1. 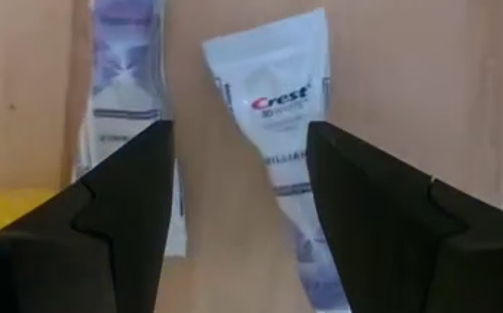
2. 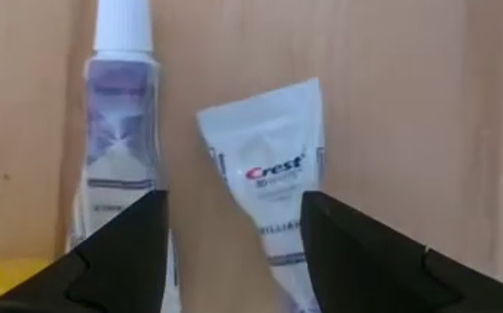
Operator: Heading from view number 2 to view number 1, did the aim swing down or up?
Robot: Down
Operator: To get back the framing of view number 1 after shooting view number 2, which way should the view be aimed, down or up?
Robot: Down
